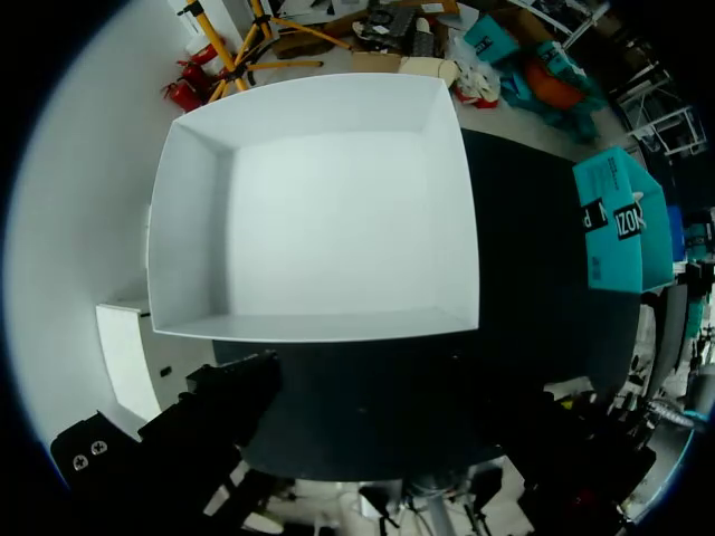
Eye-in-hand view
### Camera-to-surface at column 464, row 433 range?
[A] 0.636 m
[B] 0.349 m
[B] 0.349 m

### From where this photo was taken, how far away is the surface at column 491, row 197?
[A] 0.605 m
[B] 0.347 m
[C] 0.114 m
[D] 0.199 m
[B] 0.347 m

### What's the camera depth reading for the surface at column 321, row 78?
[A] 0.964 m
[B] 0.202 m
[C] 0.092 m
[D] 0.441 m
[B] 0.202 m

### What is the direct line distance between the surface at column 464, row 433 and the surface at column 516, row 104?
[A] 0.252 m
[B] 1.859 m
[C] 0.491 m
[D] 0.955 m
[B] 1.859 m

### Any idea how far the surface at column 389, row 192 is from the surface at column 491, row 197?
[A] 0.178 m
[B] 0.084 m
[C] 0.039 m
[A] 0.178 m

